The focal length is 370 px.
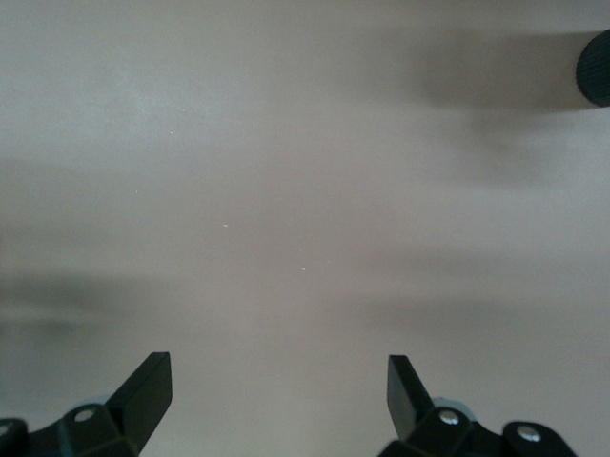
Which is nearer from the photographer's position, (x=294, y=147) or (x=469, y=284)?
(x=294, y=147)

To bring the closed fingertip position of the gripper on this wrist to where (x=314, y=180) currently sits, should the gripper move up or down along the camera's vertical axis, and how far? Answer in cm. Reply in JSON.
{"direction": "up", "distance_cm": 12.8}

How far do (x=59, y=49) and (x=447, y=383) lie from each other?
72.0 cm

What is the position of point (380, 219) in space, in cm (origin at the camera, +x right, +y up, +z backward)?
(10.3, 1.5, -51.6)

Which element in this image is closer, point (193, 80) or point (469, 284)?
point (193, 80)

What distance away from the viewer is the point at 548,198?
0.51m

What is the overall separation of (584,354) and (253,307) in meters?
0.50

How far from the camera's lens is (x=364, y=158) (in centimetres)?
50.2

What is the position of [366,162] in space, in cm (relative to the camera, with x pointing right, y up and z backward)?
(8.1, 9.2, -50.3)

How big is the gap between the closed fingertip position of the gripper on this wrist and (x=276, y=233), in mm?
363

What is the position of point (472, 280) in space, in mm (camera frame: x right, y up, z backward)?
(238, -73, -531)

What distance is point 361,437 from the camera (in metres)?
0.58

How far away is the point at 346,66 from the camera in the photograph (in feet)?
1.58

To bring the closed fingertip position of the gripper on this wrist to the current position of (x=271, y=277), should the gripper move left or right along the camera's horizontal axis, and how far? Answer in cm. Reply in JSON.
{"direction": "left", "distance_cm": 4.1}

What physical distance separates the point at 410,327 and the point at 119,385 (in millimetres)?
452

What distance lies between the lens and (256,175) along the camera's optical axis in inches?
19.95

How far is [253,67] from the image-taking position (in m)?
0.48

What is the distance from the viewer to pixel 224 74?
48.4cm

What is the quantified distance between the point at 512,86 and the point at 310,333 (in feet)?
1.45

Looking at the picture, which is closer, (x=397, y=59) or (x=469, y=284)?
(x=397, y=59)

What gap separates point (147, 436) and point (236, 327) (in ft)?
1.41

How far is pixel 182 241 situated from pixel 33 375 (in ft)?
1.06

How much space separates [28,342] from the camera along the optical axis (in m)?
0.55

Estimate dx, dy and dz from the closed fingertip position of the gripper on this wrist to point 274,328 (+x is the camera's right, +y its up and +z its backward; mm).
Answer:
(-37, -87, -382)

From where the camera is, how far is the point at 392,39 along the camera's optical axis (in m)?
0.47
